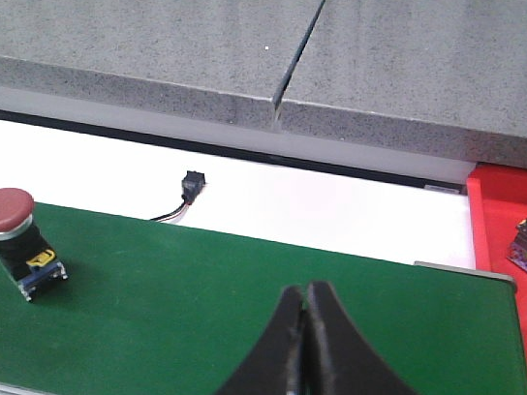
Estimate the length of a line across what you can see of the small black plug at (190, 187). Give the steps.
Actual size: about 3.5 cm
Opposite edges: (184, 199), (199, 172)
Apparent size = sqrt((199 - 184)^2 + (199 - 172)^2) = 31 px
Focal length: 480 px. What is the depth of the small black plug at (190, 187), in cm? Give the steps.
Depth = focal length * actual size / apparent size = 480 * 3.5 / 31 = 54.2 cm
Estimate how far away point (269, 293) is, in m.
0.347
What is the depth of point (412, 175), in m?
0.547
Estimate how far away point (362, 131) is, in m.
0.496
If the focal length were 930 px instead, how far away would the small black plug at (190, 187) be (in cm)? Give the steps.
Depth = focal length * actual size / apparent size = 930 * 3.5 / 31 = 105.0 cm
